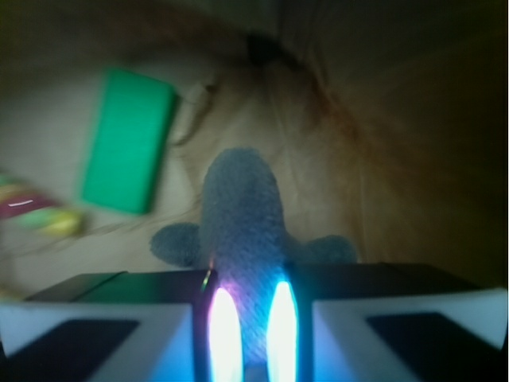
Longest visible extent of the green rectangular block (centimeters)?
Roughly 6.0 centimetres
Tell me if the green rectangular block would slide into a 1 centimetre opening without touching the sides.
No
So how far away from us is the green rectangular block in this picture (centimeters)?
Roughly 11.3 centimetres
